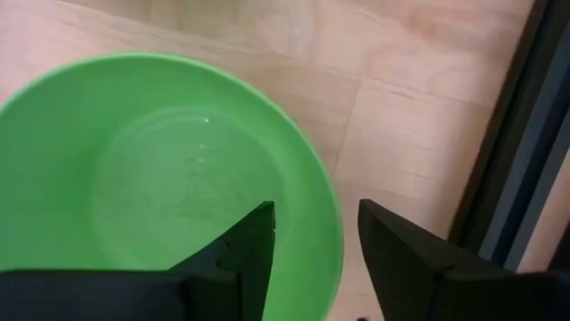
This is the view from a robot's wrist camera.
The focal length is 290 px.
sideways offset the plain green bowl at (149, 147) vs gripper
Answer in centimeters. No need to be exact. Approximately 8 centimeters left.
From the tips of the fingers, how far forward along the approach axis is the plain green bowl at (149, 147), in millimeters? Around 38 millimeters to go.
